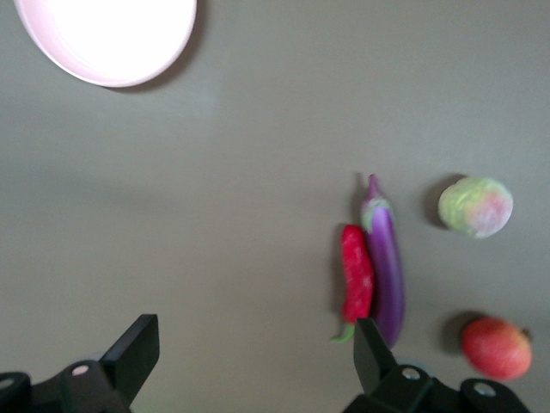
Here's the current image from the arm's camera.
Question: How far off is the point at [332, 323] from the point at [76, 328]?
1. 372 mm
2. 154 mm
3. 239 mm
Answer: 1

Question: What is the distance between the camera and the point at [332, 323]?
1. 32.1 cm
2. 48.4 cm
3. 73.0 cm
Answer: 2

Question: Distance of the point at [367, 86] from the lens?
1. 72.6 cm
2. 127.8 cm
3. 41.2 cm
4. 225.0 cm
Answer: 3

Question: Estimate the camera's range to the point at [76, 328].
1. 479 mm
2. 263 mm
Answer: 1

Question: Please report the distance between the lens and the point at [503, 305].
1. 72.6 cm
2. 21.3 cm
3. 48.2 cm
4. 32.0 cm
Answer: 3

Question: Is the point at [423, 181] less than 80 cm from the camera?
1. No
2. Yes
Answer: 2

